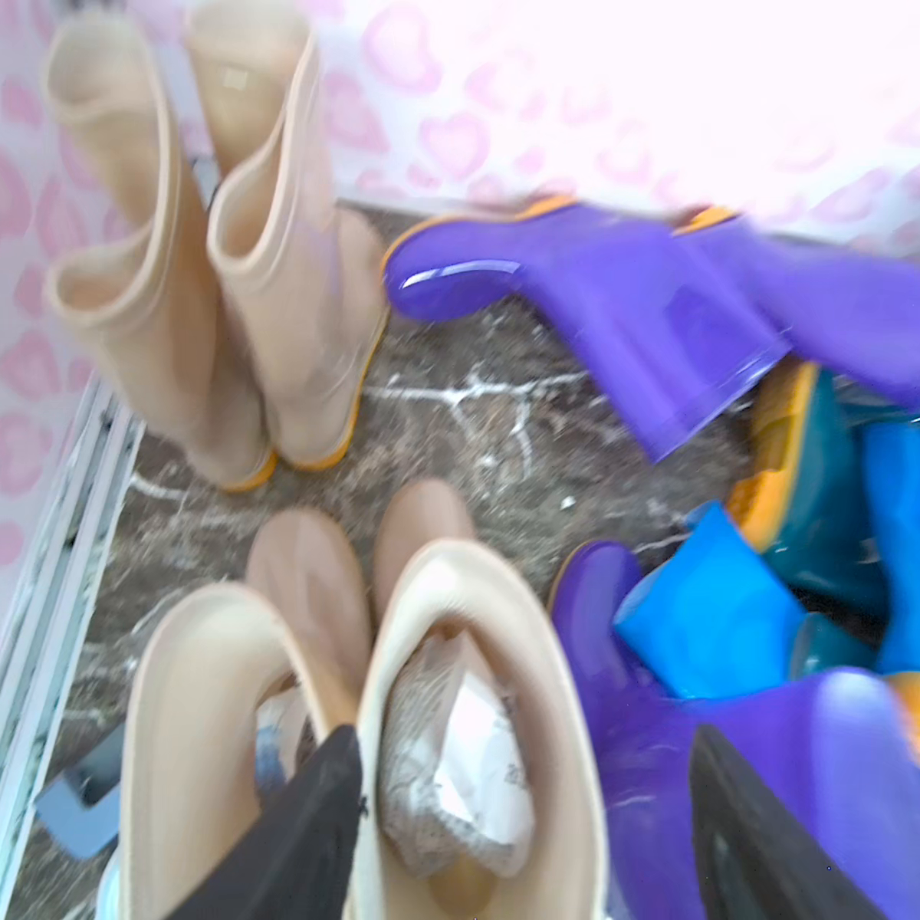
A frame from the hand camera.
In the frame, are the jaws right or left of the purple boot seen at (818, 733)? Format: JSON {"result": "left"}
If we moved the beige rain boot seen at (133, 292) instead of the camera, which way sideways would it need to go to be horizontally centred in the photo? Format: JSON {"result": "right"}
The purple boot seen at (818, 733) is the goal: which vertical direction on screen gets the beige rain boot seen at (133, 292) there? Format: JSON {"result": "down"}
